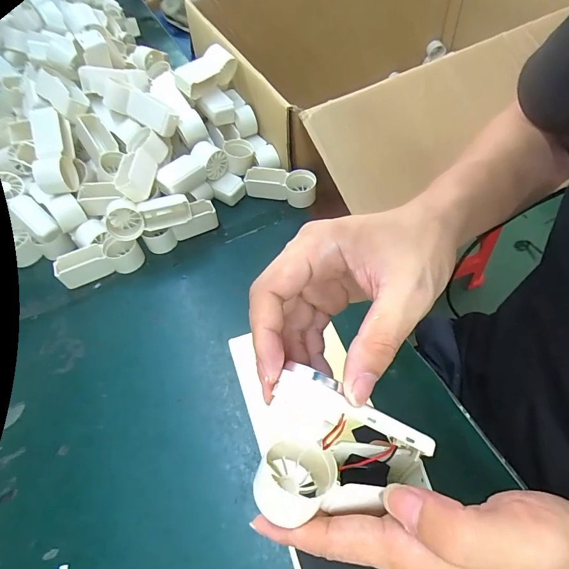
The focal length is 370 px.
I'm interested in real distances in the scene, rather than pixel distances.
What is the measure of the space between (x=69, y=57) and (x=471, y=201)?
52.2 centimetres

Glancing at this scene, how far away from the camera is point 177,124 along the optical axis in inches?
17.46

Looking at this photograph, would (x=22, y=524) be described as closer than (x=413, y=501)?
No

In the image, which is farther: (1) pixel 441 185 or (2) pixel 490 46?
(2) pixel 490 46

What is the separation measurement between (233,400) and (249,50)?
88.0cm

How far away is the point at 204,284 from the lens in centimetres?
41.9

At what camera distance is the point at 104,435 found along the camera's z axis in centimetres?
32.8

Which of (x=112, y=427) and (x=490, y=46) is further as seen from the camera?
(x=490, y=46)

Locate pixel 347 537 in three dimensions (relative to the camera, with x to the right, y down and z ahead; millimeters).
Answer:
(31, 124, 179)

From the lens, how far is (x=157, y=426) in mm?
330

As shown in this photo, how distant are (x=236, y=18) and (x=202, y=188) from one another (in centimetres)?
52.0

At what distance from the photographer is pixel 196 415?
33.2 cm

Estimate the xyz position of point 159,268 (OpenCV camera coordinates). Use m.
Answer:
(-0.150, -0.019, 0.440)

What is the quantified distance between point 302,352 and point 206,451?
0.16 metres

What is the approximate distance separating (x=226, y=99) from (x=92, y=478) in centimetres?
46.7

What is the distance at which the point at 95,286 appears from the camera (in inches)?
16.88

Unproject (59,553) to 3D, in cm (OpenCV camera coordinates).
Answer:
(-17.3, 20.7, 28.1)

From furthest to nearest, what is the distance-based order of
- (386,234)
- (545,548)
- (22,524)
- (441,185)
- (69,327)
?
(69,327) → (22,524) → (441,185) → (386,234) → (545,548)

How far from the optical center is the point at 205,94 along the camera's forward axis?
1.575 ft

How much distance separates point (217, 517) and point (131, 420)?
0.12 metres

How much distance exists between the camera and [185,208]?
1.442ft

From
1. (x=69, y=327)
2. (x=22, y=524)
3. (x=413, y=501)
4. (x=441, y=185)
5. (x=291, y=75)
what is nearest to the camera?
(x=413, y=501)

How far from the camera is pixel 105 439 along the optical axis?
0.33 m
